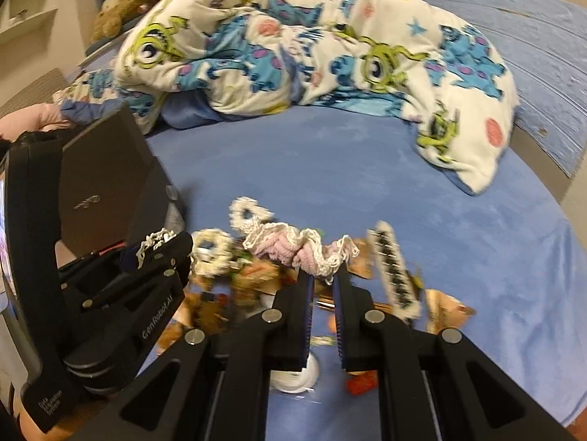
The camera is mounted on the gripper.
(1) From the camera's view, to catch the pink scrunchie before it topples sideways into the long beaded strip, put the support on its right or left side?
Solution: right
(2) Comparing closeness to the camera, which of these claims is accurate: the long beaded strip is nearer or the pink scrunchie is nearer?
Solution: the pink scrunchie is nearer
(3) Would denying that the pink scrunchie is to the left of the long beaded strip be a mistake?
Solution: yes
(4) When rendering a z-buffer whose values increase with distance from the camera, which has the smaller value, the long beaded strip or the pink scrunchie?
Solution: the pink scrunchie
